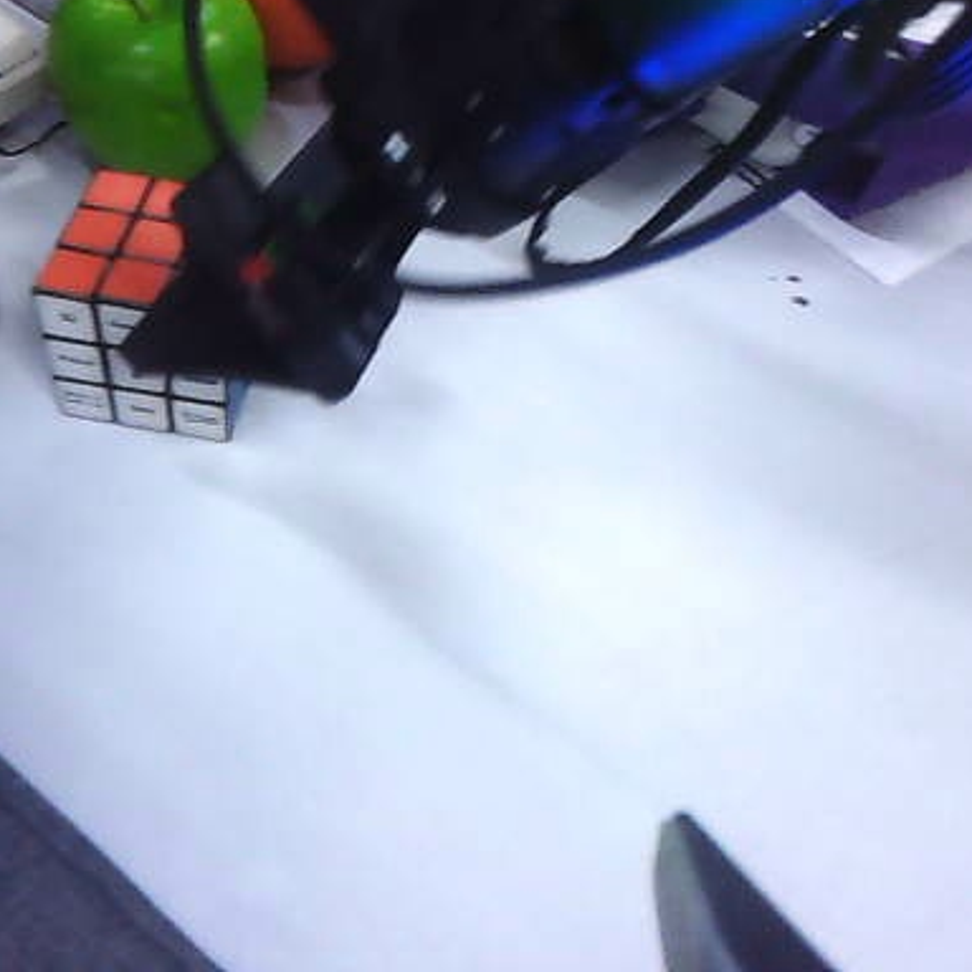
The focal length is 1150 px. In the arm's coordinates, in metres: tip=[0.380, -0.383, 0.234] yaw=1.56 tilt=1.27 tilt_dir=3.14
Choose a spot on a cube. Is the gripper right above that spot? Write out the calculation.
Cube: at (112, 264)
Going straight down, the gripper lands: below the image
Error right in the image: about -0.075 m
Error up in the image: about 0.219 m
Image right, in the arm's axes = (cos(yaw), sin(yaw)) = (cos(1.56), sin(1.56)) = (0.011, 1.000)
Image up, in the arm's axes = (-sin(yaw), cos(yaw)) = (-1.000, 0.011)
Move = error right * image right + error up * image up = -0.075 * (0.011, 1.000) + 0.219 * (-1.000, 0.011) = (-0.220, -0.073) m
Target = tip + move = (0.380, -0.383) + (-0.220, -0.073) = (0.160, -0.456) m
Length of the move = sqrt((-0.220)^2 + (-0.073)^2) = 0.232 m
Lined up (within 0.02 m)? 0.232 >= 0.02, so no
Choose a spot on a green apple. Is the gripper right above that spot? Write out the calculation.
Green apple: at (117, 62)
Going straight down, the gripper lands: below the image
Error right in the image: about -0.090 m
Error up in the image: about 0.322 m
Image right, in the arm's axes = (cos(yaw), sin(yaw)) = (cos(1.56), sin(1.56)) = (0.011, 1.000)
Image up, in the arm's axes = (-sin(yaw), cos(yaw)) = (-1.000, 0.011)
Move = error right * image right + error up * image up = -0.090 * (0.011, 1.000) + 0.322 * (-1.000, 0.011) = (-0.323, -0.086) m
Target = tip + move = (0.380, -0.383) + (-0.323, -0.086) = (0.057, -0.469) m
Length of the move = sqrt((-0.323)^2 + (-0.086)^2) = 0.334 m
Lined up (within 0.02 m)? 0.334 >= 0.02, so no
